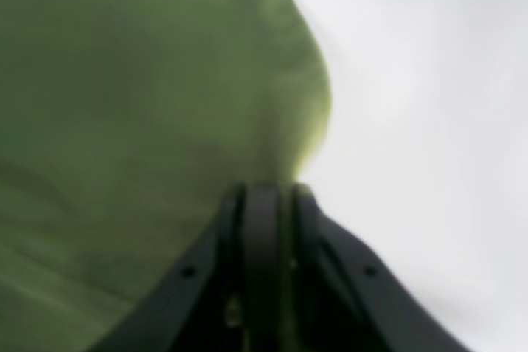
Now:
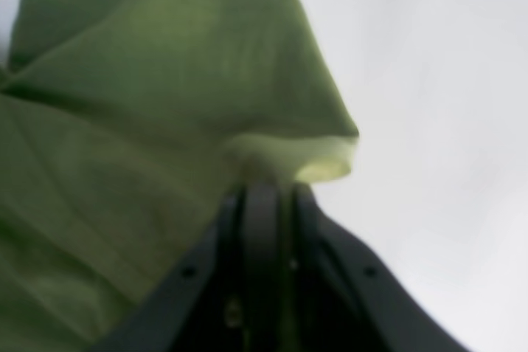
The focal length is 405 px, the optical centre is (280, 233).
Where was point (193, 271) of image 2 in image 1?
on the gripper
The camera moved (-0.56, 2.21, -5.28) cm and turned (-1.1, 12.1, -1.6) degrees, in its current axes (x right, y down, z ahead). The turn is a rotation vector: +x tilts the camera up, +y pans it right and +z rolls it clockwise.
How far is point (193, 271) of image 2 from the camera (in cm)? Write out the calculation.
Match in image 1: it moves with the camera, so can't triangulate
Depth by eye ≈ 8.5 cm
